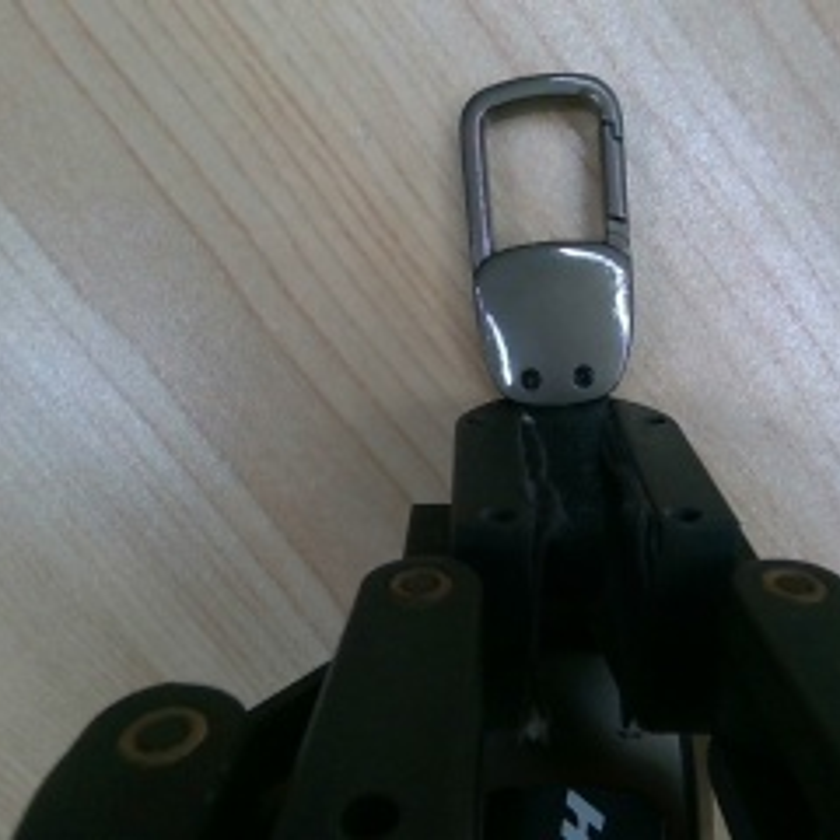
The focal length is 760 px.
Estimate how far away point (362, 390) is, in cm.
11.0
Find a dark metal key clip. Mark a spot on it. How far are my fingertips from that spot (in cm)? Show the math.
Where the fingertips would meet: at (555, 463), depth ≈ 11.2 cm
Dark metal key clip: at (551, 225), depth ≈ 10.6 cm
Ahead = object depth - fingertip depth = 10.6 - 11.2 = -0.6 cm
Right of the fingertips ≈ -0.1 cm
Down from the fingertips ≈ -3.4 cm
Straight-line distance = √(ahead² + right² + down²) = √((-0.6)² + (-0.1)² + (-3.4)²) = 3.5 cm
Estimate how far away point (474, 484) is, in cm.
7.7
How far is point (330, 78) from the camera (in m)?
0.104
